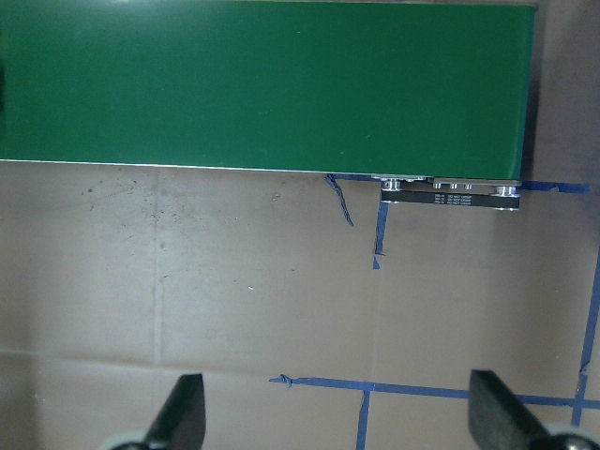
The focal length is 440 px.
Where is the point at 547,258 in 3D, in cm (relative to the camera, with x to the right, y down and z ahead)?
(26.4, 3.6, 47.0)

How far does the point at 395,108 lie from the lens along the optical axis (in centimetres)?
39.5

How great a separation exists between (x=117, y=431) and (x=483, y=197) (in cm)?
49.4

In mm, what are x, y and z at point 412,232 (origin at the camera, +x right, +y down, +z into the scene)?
(120, 8, 476)

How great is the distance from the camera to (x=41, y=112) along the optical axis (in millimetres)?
414

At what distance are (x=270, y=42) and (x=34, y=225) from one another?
0.343 metres

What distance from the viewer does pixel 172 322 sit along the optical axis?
19.92 inches

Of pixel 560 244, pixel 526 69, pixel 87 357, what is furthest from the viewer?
pixel 87 357

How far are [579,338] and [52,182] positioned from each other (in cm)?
61.5

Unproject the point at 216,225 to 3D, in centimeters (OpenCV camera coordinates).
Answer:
(-9.6, 0.0, 48.9)

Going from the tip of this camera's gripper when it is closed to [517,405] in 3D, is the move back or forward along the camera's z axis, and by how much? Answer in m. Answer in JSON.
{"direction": "back", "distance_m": 0.040}

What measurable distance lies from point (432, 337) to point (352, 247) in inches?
5.30

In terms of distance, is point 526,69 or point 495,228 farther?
point 495,228

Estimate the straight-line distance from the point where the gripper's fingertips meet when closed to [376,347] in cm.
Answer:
35.1

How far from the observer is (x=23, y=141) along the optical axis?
41.7 centimetres

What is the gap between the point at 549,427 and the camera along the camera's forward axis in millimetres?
491

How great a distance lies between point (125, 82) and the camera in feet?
1.333

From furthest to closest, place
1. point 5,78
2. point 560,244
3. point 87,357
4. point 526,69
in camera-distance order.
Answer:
point 87,357 > point 560,244 > point 5,78 > point 526,69

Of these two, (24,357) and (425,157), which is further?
(24,357)

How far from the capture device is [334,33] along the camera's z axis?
1.281ft

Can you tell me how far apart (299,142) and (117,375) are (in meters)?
0.354

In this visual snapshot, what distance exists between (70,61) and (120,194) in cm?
14.6

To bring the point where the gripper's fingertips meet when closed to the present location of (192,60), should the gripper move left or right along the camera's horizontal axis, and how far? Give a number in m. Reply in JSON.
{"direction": "left", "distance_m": 0.112}

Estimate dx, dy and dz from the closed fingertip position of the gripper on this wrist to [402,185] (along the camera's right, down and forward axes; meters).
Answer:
(0.086, -0.097, 0.265)

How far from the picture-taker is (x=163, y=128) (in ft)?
1.339

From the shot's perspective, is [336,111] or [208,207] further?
[208,207]

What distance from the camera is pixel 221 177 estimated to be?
1.582ft
